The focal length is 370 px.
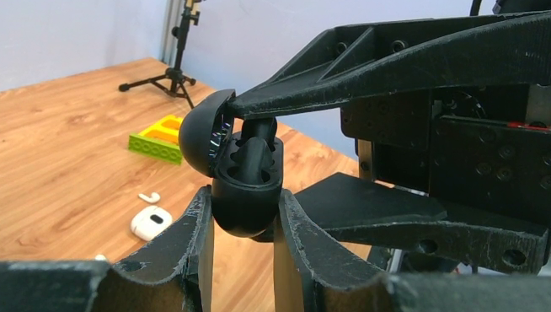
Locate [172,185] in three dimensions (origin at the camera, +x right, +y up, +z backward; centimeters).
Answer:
(-16.7, -4.8, -57.6)

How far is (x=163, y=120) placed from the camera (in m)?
0.699

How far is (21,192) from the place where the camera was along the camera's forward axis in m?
0.469

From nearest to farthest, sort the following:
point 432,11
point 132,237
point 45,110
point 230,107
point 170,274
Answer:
point 170,274
point 230,107
point 132,237
point 45,110
point 432,11

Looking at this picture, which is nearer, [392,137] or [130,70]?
[392,137]

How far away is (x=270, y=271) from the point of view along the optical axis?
0.497 meters

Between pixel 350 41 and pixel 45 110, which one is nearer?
pixel 350 41

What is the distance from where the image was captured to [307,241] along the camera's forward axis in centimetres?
9.4

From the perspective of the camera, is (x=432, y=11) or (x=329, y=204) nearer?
(x=329, y=204)

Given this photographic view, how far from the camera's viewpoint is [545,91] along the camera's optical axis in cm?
14.4

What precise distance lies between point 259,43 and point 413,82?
0.797m

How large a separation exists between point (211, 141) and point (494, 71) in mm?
99

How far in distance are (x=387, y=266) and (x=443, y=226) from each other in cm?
46.5

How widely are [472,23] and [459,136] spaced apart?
0.155ft

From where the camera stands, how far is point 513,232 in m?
0.149

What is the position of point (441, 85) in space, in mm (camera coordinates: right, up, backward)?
(59, 25, -134)

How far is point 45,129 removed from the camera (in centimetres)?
58.9

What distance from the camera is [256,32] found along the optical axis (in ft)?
2.892

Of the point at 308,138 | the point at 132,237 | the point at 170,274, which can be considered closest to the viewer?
the point at 170,274

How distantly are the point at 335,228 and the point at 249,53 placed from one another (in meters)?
0.807

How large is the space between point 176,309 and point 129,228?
45.6 cm

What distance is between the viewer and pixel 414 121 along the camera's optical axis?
0.580 ft

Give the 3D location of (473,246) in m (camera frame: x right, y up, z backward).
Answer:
(0.082, -0.037, -0.156)
